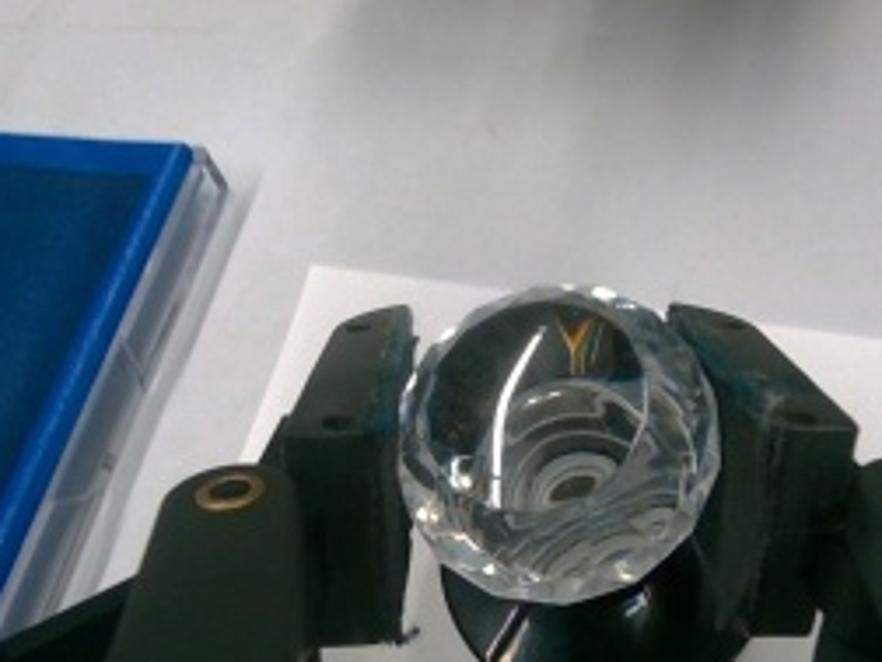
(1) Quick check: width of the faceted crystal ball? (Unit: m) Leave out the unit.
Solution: 0.03
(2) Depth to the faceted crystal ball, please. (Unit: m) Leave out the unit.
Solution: 0.09
